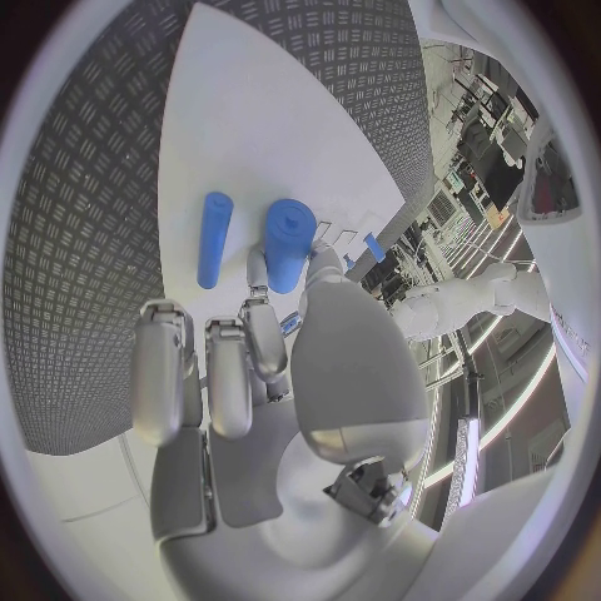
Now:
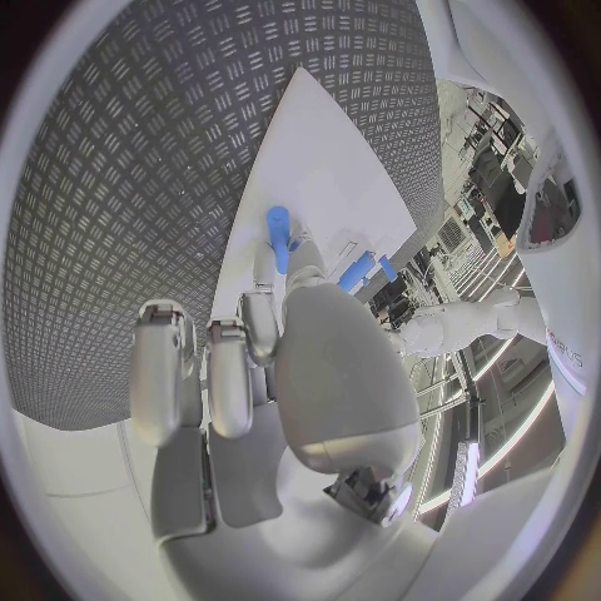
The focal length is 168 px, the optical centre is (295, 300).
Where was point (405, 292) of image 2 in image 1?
[397, 268]
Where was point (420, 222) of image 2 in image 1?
[410, 197]
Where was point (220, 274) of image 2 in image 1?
[167, 283]
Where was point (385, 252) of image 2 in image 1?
[370, 229]
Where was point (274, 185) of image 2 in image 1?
[200, 167]
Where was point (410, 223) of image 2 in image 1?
[398, 198]
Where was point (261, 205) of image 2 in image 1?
[189, 196]
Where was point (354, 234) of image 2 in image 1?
[329, 212]
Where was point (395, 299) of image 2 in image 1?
[387, 277]
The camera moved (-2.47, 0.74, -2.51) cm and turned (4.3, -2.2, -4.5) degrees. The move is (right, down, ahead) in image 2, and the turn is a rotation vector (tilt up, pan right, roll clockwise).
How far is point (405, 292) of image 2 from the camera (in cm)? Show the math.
Match in image 1: (397, 268)
Lens distortion: too large to triangulate
Depth ≈ 159.9 cm
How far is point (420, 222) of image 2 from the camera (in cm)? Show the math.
Match in image 1: (410, 197)
Lens distortion: too large to triangulate
Depth ≈ 29.8 cm
